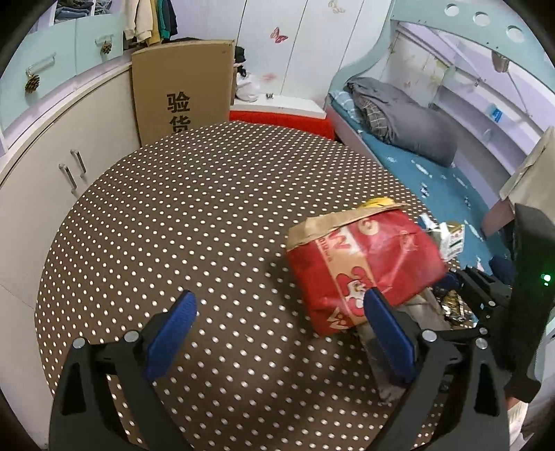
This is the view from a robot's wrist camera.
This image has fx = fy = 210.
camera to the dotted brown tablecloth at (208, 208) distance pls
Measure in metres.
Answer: ~0.219 m
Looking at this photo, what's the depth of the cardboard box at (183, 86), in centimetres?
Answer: ~67.0 cm
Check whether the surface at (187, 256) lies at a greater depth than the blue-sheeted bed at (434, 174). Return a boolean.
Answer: False
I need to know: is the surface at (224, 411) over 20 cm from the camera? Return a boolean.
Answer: False
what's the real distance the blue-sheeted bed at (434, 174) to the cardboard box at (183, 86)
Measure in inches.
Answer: ~58.6 in
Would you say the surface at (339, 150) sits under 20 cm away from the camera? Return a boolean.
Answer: False
